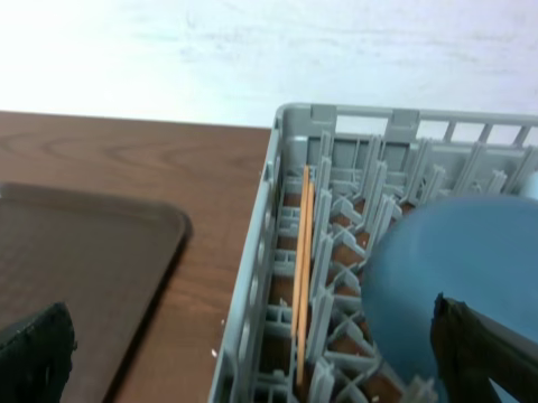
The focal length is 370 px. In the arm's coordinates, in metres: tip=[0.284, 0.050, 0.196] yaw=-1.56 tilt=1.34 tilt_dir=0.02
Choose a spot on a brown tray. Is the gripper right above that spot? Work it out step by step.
Brown tray: pixel (29, 246)
Going straight down, the gripper lands: below the picture
Offset right in the picture ≈ -0.248 m
Offset up in the picture ≈ 0.229 m
Picture right, in the arm's axes = (cos(yaw), sin(yaw)) = (cos(-1.56), sin(-1.56)) = (0.011, -1.000)
Picture up, in the arm's axes = (-sin(yaw), cos(yaw)) = (1.000, 0.011)
Move = offset right × picture right + offset up × picture up = -0.248 × (0.011, -1.000) + 0.229 × (1.000, 0.011) = (0.226, 0.251) m
Target = tip + move = (0.284, 0.050) + (0.226, 0.251) = (0.510, 0.301) m
Length of the move = √(0.226² + 0.251²) = 0.338 m
Lined up (within 0.02 m)? 0.338 ≥ 0.02, so no
